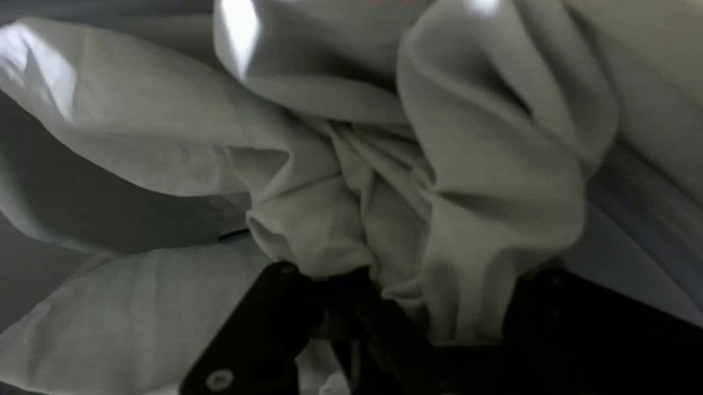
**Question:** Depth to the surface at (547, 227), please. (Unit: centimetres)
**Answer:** 10.8 centimetres

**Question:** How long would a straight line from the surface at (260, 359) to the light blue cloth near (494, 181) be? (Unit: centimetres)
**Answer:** 7.4 centimetres

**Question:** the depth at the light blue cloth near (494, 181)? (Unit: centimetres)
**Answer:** 10.9 centimetres

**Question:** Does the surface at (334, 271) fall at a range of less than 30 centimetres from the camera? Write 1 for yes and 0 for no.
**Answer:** 1

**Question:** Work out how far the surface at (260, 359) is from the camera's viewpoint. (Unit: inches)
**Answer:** 3.4 inches

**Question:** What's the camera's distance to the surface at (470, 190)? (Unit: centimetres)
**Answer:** 11.1 centimetres

